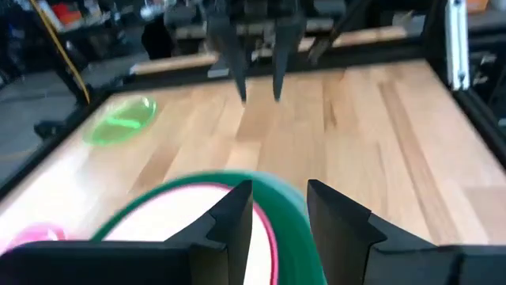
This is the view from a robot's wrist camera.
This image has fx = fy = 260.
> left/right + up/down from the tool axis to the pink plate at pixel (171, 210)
Move 10.8 cm left and 11.6 cm down.
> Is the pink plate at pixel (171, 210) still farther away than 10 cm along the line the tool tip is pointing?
yes
